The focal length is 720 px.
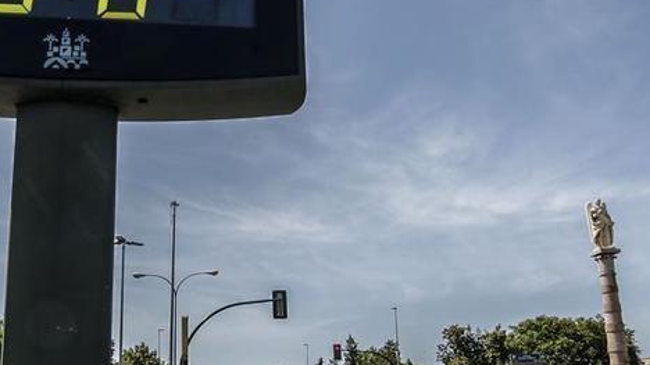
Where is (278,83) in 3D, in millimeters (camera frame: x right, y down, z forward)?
(-252, -514, 3808)

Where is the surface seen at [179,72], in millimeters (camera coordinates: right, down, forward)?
(-763, -572, 3737)

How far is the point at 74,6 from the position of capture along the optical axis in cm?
373

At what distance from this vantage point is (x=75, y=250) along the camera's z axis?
3.38 metres

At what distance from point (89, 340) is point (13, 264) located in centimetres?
54

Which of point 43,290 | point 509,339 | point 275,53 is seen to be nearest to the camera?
point 43,290

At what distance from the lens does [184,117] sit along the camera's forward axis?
4.14m

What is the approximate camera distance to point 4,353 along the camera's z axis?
313 centimetres

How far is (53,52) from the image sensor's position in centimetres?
364

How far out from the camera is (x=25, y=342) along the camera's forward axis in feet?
10.6

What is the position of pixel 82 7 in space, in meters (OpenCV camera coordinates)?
(-1.28, -0.92, 3.73)

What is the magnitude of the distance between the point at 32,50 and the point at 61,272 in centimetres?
118

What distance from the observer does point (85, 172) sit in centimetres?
357

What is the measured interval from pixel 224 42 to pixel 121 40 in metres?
0.54

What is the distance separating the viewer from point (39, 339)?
3.22m

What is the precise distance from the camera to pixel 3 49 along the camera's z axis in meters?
3.58

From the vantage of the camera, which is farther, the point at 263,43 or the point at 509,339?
the point at 509,339

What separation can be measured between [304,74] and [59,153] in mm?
1336

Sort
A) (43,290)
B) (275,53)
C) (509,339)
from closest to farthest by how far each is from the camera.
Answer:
(43,290) → (275,53) → (509,339)

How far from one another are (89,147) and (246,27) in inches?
42.0

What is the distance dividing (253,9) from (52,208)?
153cm

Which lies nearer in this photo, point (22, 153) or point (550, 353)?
point (22, 153)

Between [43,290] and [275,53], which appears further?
[275,53]
